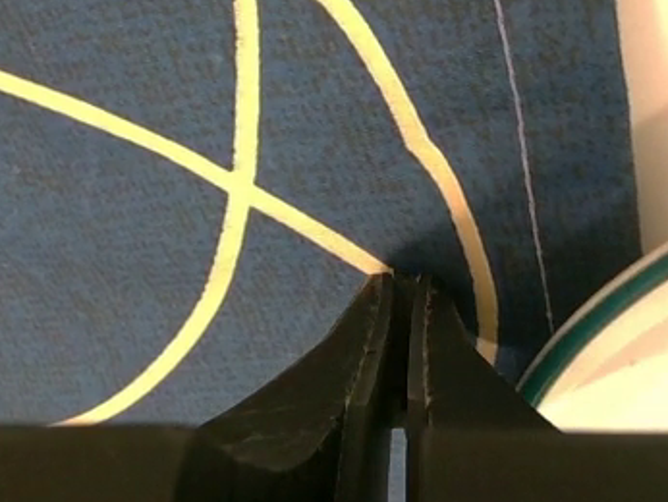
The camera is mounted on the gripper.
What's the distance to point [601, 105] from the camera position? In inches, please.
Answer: The depth is 4.5in.
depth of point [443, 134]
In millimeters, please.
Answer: 125mm, roughly.
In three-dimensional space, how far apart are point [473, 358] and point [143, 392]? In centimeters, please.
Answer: About 11.0cm, straight-line.
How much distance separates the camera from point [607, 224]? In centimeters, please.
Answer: Close to 12.4cm.
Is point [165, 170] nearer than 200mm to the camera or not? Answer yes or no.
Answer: Yes
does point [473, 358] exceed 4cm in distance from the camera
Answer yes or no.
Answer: Yes
